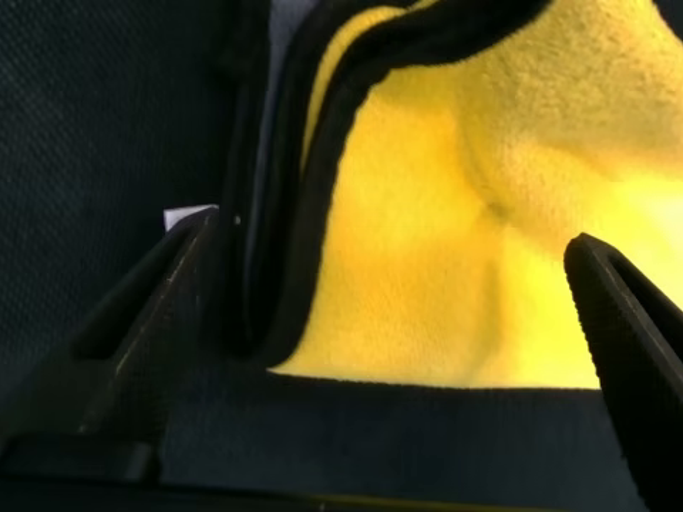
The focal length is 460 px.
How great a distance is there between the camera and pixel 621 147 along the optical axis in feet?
0.436

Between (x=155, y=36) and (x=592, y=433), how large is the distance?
0.791 ft

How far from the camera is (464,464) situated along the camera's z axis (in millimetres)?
184

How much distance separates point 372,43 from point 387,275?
67 millimetres

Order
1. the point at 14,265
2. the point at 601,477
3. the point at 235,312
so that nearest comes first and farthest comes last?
the point at 14,265, the point at 235,312, the point at 601,477

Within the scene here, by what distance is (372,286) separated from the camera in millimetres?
141

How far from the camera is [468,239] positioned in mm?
152

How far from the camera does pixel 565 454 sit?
20.8 cm

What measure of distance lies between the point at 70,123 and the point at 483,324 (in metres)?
0.134

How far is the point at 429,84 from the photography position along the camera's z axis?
0.140 metres

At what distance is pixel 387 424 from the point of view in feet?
0.546

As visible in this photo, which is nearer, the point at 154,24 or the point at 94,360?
the point at 94,360

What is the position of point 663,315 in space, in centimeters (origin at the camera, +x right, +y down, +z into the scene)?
(6.4, 1.2, 9.0)

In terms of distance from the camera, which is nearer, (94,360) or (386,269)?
(94,360)

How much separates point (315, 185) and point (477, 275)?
0.204 ft

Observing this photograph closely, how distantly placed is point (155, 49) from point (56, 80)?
2.7 centimetres

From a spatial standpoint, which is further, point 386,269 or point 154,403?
point 386,269

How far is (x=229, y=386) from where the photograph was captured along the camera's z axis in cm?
14.2

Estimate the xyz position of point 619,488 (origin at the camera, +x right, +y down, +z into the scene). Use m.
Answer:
(0.140, 0.117, 0.227)

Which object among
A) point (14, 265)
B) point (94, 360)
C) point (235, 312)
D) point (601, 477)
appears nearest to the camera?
point (94, 360)

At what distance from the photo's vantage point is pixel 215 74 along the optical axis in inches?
5.31

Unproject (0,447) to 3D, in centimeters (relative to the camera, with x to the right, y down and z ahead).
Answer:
(-4.5, 2.5, 6.1)
